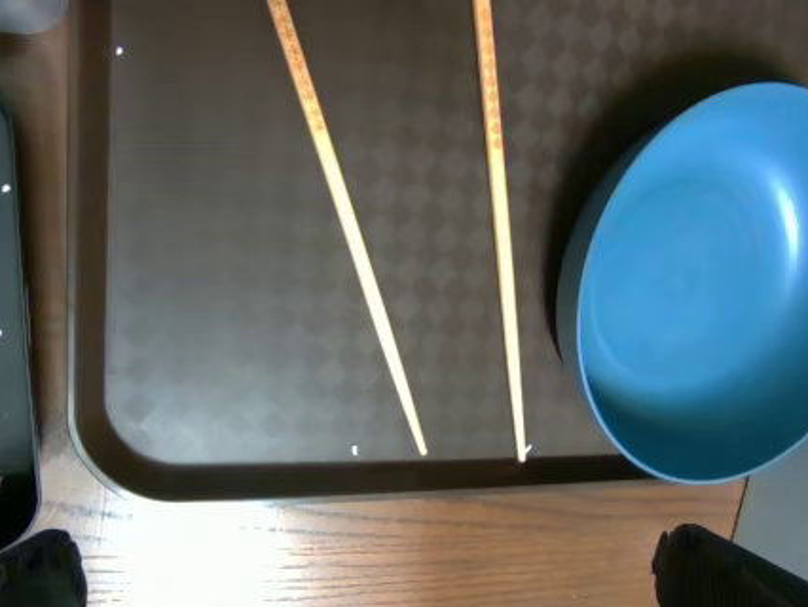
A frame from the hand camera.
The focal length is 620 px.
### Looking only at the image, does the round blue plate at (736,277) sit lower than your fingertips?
no

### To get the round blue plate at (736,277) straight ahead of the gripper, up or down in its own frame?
down

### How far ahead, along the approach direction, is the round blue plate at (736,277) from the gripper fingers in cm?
26.9 cm

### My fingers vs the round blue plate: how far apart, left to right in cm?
right: 21.8 cm

